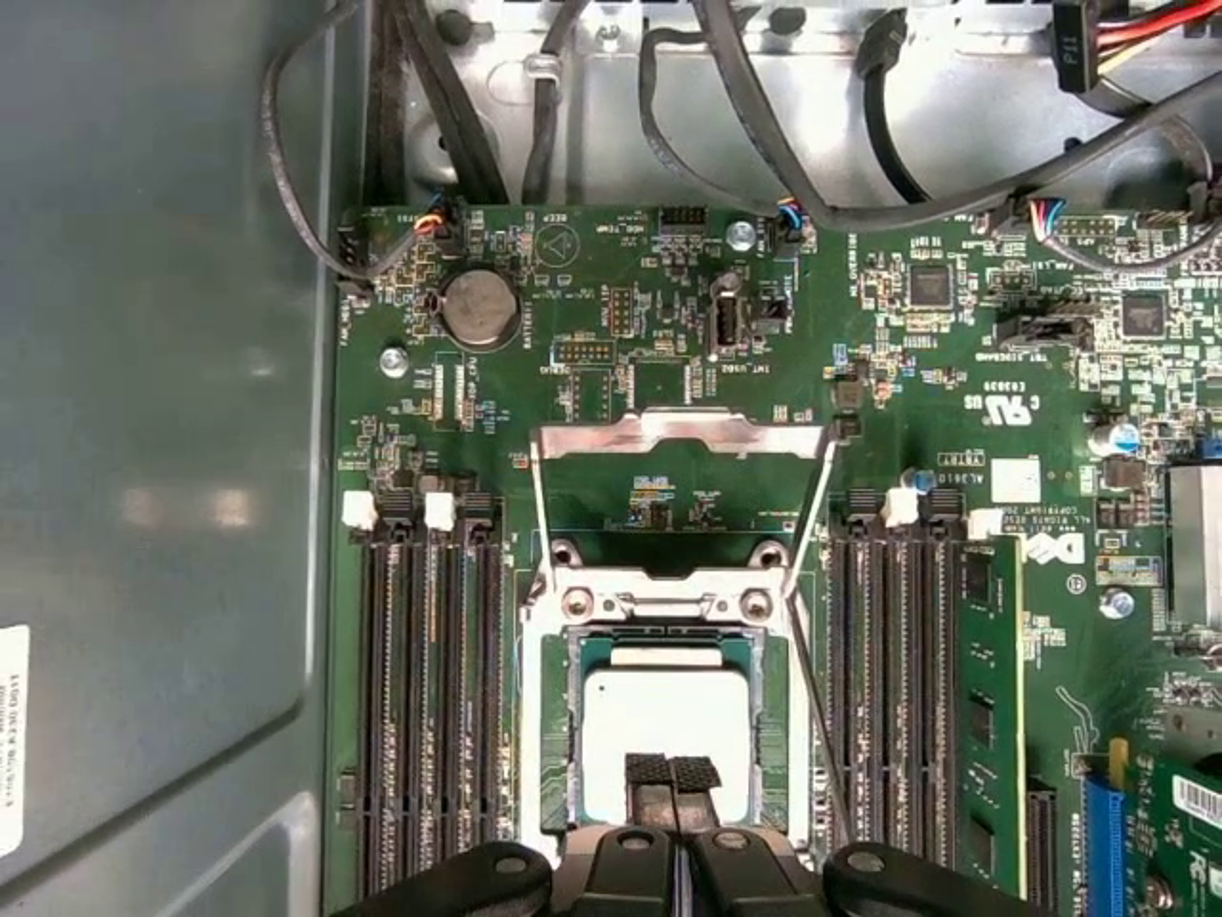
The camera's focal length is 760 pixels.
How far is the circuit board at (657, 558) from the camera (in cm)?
20.5
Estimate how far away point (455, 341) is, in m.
0.20
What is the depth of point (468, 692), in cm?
20.0
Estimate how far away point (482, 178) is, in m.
0.22
